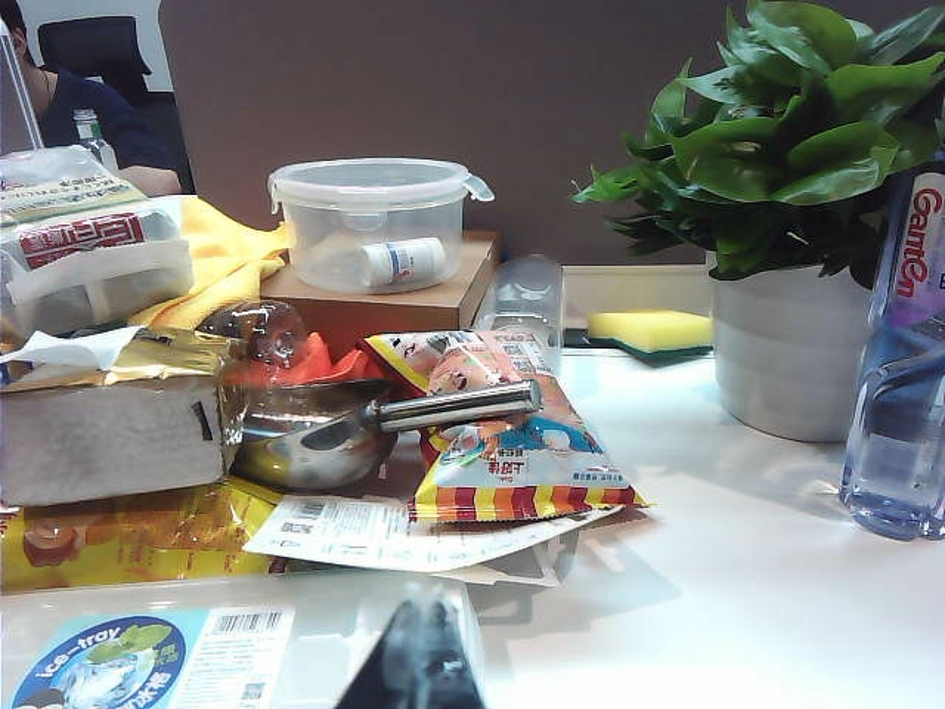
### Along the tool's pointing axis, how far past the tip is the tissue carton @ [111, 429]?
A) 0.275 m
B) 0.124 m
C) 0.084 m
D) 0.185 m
D)

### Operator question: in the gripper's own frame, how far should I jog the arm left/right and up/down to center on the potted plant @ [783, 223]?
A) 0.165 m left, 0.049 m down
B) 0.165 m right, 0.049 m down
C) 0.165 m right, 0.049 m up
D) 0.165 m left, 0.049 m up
B)

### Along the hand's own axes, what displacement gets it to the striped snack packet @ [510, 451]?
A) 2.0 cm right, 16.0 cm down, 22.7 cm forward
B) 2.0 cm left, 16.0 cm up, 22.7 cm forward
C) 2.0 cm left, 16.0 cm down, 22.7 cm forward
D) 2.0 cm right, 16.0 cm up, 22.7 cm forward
A)

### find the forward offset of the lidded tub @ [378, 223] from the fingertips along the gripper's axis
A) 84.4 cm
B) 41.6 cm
B)

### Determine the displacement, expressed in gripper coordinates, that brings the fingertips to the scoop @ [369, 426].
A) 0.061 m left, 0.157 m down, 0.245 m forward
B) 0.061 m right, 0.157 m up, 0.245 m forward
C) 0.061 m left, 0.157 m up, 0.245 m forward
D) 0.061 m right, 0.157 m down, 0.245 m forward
A)

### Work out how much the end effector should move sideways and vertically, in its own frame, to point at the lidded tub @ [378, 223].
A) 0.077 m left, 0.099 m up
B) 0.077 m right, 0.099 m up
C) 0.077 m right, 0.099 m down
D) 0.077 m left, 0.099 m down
D)

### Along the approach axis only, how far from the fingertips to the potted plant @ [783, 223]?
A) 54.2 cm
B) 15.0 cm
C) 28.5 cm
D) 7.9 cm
C)

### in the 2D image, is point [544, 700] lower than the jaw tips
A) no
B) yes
B)

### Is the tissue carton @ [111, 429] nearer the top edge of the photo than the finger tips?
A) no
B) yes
B)

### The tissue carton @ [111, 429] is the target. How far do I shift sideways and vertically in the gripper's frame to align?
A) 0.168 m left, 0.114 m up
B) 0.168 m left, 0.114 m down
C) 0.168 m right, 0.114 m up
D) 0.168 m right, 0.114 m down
B)

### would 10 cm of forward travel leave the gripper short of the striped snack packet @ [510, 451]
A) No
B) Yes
B)

